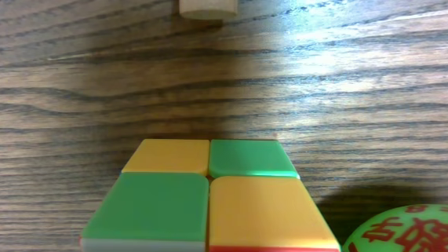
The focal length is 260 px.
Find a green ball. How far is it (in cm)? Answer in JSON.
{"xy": [401, 250], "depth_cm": 7.0}
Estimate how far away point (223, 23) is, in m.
0.078
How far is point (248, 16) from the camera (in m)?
0.077
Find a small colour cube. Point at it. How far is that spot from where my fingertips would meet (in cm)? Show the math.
Where the fingertips would meet: pixel (207, 232), depth ≈ 9.5 cm
Small colour cube: pixel (274, 246), depth ≈ 4.8 cm
Forward = object depth - fingertip depth = 4.8 - 9.5 = -4.7 cm
Right of the fingertips ≈ 1.3 cm
Down from the fingertips ≈ -1.4 cm
Distance = √(forward² + right² + down²) = √((-4.7)² + 1.3² + (-1.4)²) = 5.1 cm
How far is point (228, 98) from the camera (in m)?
0.087
